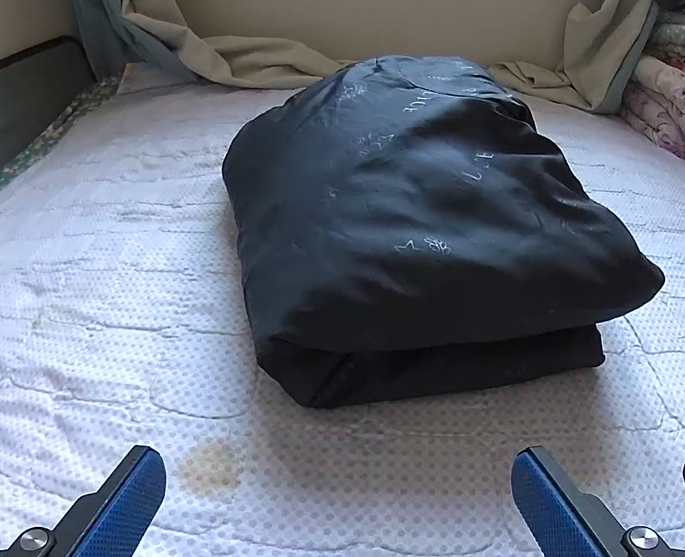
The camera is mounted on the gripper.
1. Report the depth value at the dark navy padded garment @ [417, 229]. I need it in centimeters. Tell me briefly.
Estimated at 20.2 cm.
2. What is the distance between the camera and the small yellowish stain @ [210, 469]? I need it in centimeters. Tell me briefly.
21.2 cm or so.
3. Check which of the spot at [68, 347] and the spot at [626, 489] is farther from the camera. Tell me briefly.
That would be the spot at [68, 347].
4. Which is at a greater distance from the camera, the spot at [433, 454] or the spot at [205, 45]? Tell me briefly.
The spot at [205, 45], by depth.
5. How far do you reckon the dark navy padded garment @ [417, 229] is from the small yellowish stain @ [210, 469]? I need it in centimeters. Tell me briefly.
It comes to 17.2 cm.
